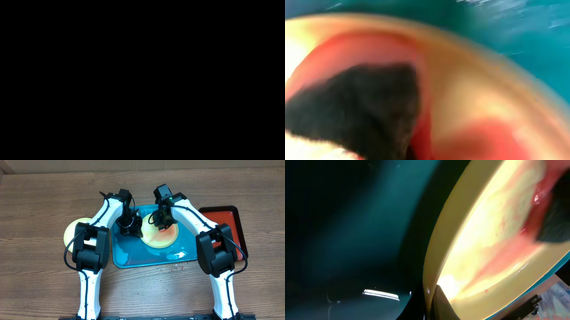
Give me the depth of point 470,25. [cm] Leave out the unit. 8.8
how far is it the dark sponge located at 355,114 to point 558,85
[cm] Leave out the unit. 7.3
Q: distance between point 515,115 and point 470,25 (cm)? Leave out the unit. 4.0
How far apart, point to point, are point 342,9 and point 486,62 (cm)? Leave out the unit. 5.6
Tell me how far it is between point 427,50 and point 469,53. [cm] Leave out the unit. 1.5
